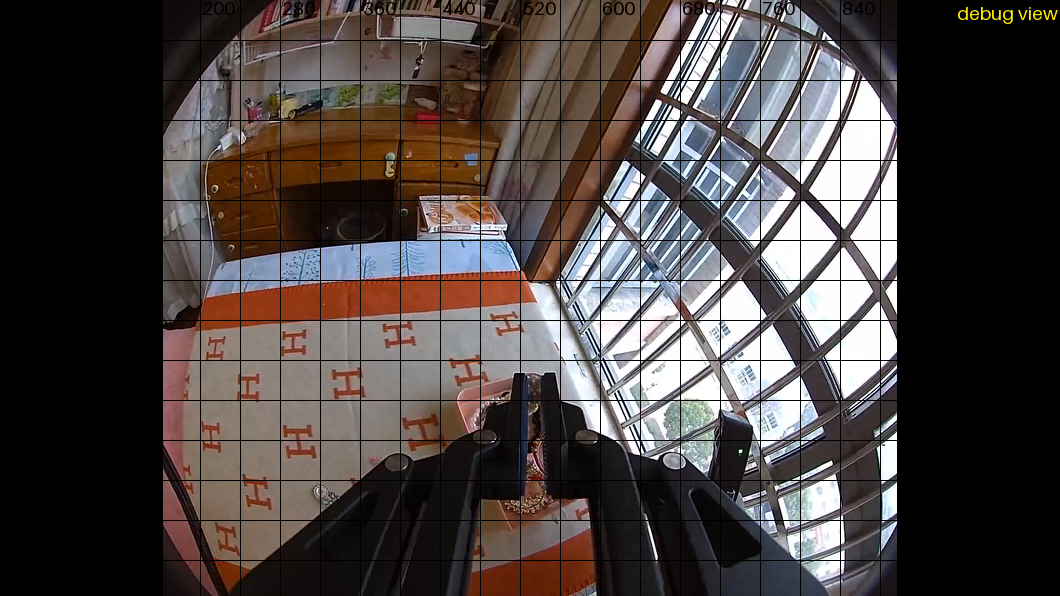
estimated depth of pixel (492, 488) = 7 cm.
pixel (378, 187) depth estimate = 86 cm.
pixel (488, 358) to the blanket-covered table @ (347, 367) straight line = 21 cm.
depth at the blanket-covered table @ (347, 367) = 32 cm.
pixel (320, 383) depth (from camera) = 29 cm.
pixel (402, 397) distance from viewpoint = 33 cm.
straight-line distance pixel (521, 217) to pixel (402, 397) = 91 cm.
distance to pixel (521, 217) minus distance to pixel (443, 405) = 74 cm.
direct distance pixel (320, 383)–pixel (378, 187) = 84 cm.
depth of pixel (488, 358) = 41 cm.
